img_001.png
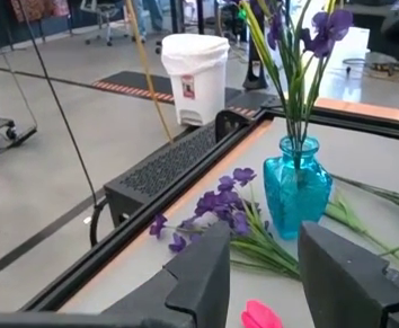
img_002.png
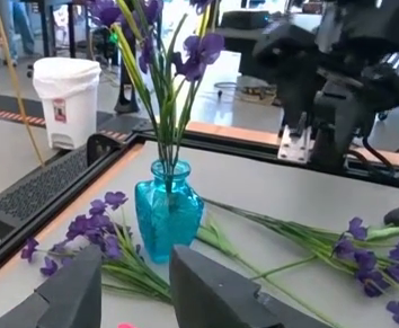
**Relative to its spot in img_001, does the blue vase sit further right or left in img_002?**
left

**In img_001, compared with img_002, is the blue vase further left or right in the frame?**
right

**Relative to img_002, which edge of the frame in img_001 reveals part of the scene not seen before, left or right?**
left

